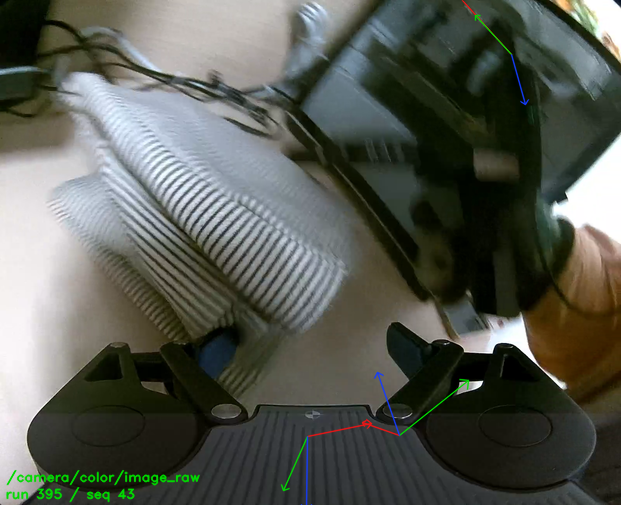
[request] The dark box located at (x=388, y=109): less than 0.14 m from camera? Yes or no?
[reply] No.
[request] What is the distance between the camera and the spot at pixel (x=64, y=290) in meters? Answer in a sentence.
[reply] Its depth is about 0.115 m.
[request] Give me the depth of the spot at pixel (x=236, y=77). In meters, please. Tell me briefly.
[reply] Maybe 0.380 m.
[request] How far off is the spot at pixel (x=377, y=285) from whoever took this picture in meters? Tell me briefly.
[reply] 0.311 m, roughly.
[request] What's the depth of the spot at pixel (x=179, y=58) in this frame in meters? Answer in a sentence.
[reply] The depth is 0.297 m.
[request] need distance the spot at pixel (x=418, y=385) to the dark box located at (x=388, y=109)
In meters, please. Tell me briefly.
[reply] Straight line: 0.358 m.
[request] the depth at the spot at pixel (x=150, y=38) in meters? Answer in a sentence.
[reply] The camera is 0.244 m from the spot at pixel (x=150, y=38).
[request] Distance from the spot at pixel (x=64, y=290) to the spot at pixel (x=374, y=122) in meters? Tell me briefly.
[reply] Around 0.376 m, point to point.
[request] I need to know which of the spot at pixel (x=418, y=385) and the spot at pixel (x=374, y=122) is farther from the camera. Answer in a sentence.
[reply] The more distant is the spot at pixel (x=374, y=122).
